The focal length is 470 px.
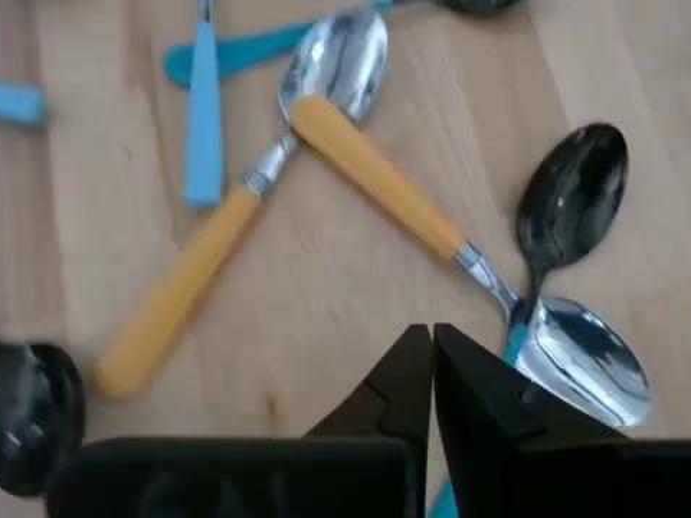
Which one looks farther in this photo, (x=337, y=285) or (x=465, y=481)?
(x=337, y=285)

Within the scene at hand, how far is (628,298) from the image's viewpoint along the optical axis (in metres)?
0.197

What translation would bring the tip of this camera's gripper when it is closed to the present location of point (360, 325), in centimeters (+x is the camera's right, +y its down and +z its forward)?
(-1.3, 0.9, 8.7)

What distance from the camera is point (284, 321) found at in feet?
0.641

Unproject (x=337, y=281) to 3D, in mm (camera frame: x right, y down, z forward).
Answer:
(-3, 9, 199)

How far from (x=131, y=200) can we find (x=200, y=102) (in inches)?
2.03

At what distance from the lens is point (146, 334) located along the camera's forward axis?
189 millimetres

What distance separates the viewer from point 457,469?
83 millimetres

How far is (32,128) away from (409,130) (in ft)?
0.543

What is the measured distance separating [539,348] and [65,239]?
19.7 centimetres

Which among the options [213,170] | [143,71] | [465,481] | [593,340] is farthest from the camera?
[143,71]

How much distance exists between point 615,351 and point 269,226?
5.94 inches

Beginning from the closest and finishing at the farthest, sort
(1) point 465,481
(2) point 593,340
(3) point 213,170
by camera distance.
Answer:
(1) point 465,481
(2) point 593,340
(3) point 213,170

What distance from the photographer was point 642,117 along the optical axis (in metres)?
0.217

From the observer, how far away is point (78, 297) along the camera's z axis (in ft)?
0.648

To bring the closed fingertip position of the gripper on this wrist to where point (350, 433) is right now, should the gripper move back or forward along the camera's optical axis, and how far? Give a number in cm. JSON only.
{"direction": "back", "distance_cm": 4.9}

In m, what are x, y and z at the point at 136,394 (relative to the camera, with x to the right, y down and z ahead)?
(-0.081, 0.053, 0.187)

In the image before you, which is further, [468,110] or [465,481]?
[468,110]

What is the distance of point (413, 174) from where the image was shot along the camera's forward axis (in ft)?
0.688

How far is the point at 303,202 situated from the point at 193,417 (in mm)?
98

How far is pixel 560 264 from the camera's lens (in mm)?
194

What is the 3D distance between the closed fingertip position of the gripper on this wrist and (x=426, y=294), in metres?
0.091

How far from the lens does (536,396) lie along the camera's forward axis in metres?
0.067

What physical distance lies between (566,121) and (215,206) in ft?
0.552

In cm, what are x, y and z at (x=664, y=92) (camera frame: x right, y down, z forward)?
(16.0, -8.4, 22.0)

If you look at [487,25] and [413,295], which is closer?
[413,295]

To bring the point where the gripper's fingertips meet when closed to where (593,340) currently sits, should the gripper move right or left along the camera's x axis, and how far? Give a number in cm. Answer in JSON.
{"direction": "right", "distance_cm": 7.8}
